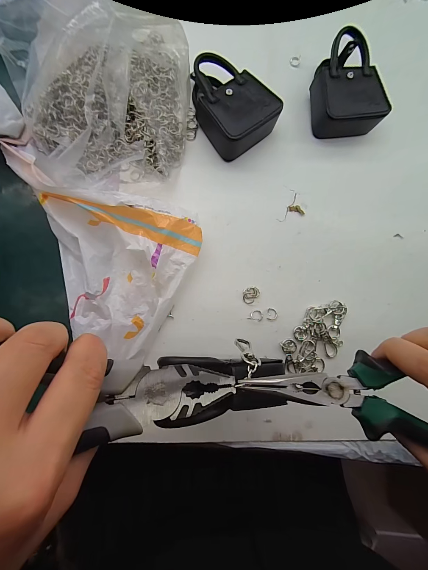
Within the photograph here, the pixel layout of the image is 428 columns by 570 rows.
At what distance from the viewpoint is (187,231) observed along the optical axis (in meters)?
0.25

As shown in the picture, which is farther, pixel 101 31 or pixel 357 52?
pixel 357 52

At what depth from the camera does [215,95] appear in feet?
0.88

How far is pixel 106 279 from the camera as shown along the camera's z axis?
25.4cm

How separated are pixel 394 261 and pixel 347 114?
172 millimetres

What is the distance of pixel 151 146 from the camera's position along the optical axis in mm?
271

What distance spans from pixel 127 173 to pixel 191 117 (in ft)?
0.33

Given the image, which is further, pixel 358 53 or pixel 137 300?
pixel 358 53

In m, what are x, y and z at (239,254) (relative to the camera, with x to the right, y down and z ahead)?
(0.028, -0.033, 0.279)

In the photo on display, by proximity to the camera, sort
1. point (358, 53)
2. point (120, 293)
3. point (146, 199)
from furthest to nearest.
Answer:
point (358, 53) > point (120, 293) > point (146, 199)

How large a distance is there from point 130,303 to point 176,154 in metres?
0.17

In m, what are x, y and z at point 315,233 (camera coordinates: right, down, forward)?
(0.115, -0.057, 0.289)

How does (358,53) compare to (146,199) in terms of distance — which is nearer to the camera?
(146,199)

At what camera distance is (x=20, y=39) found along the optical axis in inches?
10.26

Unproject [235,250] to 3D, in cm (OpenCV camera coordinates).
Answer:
(2.4, -3.8, 27.9)

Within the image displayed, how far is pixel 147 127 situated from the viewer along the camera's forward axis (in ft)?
0.88

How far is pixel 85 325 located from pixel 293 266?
0.22 meters

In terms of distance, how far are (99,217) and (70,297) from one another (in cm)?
8.4

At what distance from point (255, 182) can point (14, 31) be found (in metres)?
0.28

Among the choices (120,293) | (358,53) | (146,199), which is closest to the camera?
(146,199)

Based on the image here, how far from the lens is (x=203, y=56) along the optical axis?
0.27 metres

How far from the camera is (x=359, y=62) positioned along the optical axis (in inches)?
11.39

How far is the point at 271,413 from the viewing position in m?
0.26
